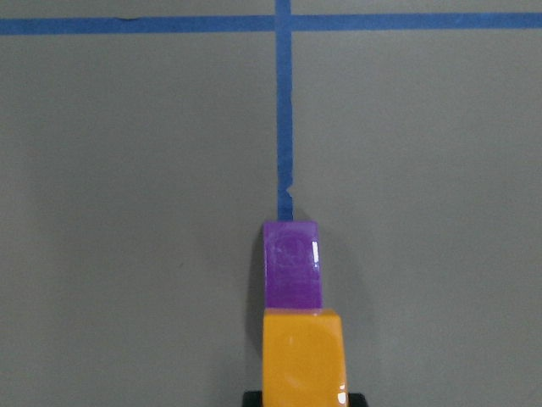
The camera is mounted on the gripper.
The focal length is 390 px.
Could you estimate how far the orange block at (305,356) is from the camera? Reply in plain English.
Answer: 15.0 cm or so.
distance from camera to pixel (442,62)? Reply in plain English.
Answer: Depth: 24.5 cm.
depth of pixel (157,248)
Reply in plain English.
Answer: It's about 24.5 cm away.
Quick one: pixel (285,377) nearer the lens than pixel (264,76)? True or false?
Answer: true
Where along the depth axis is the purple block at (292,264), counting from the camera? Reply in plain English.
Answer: It's 21.3 cm away.
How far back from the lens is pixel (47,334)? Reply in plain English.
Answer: Estimated at 24.6 cm.
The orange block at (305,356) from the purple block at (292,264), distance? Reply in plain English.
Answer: The distance is about 6.7 cm.
